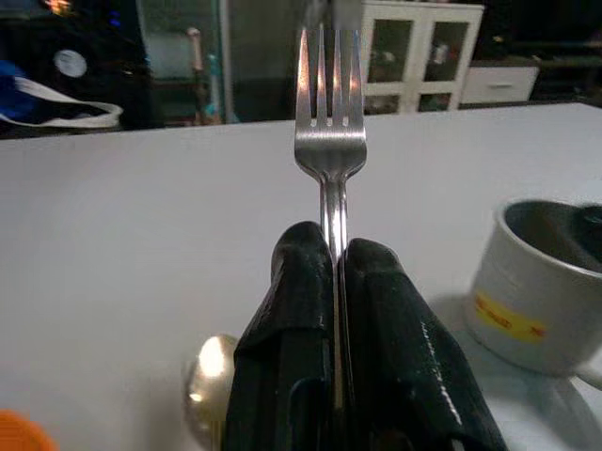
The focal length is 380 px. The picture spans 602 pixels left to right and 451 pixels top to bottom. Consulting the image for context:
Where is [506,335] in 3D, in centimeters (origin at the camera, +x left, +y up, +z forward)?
(-12.1, -6.6, 22.8)

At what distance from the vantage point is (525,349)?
222 millimetres

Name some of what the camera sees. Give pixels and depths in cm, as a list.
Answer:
- mug (540, 282): 20.3 cm
- silver fork (331, 121): 13.3 cm

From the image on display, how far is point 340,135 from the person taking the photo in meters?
0.131

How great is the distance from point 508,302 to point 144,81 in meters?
0.929

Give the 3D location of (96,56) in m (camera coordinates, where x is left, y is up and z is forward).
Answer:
(0.434, 0.351, 0.792)

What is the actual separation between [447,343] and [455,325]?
217 mm

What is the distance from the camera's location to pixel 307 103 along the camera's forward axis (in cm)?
13.7

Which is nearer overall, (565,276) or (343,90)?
(343,90)

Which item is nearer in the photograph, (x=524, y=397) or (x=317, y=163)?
(x=317, y=163)

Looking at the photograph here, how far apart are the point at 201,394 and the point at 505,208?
0.209m

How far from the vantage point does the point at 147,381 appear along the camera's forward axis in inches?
8.32

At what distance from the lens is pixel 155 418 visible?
0.195 metres

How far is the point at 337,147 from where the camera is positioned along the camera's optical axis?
0.130m

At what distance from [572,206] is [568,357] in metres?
0.092

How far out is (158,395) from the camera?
0.205 metres

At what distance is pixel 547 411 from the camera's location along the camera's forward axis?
206 millimetres

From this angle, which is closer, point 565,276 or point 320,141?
point 320,141
